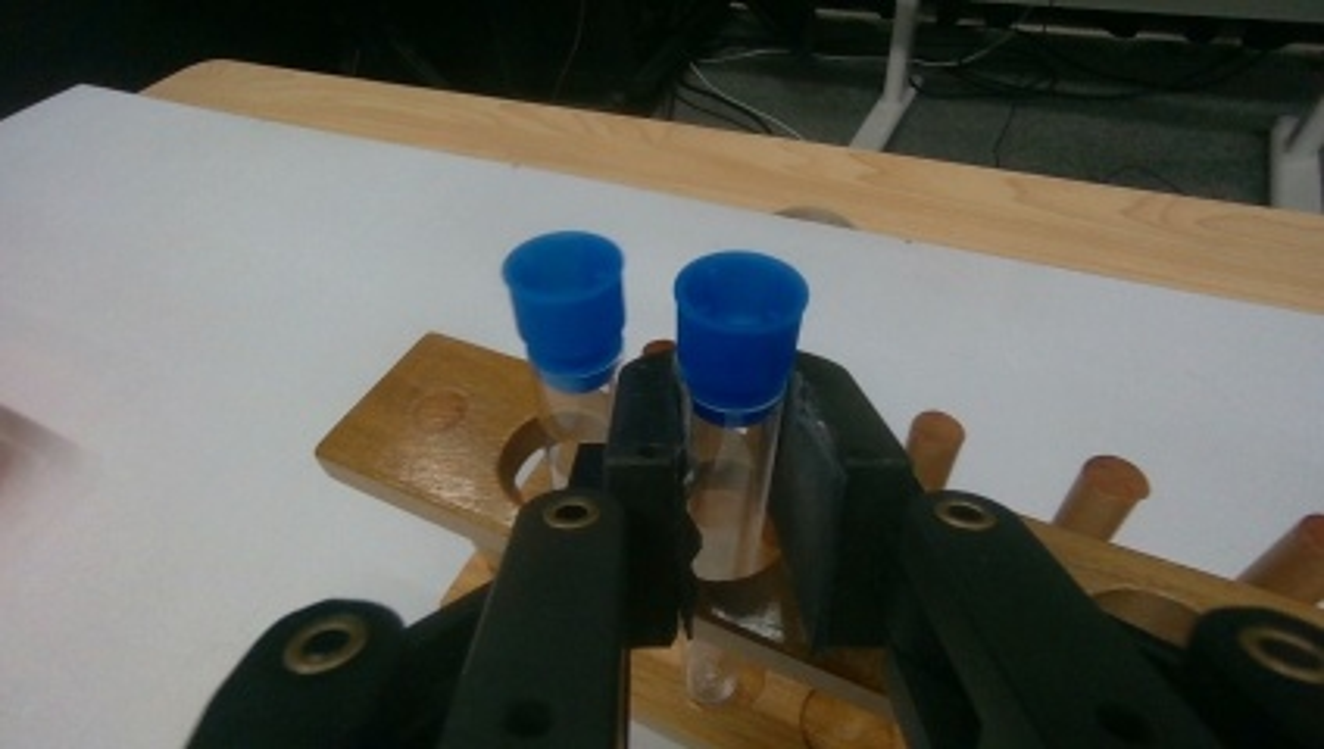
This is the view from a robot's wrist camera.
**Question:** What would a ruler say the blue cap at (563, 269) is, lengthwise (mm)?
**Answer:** 22 millimetres

